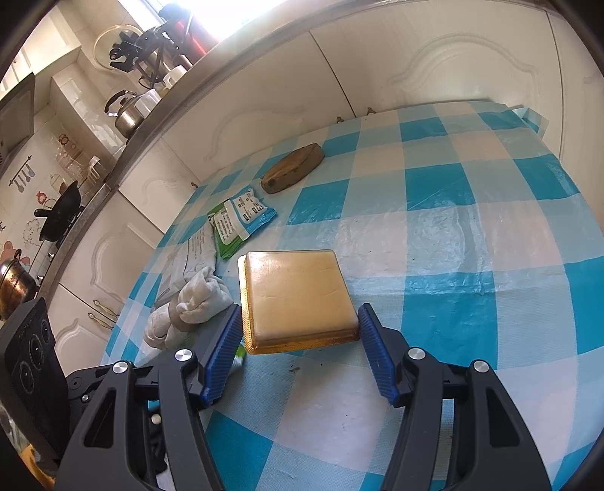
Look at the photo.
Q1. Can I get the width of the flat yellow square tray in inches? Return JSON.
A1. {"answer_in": 2.2}

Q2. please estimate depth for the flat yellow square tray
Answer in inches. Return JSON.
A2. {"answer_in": 4.7}

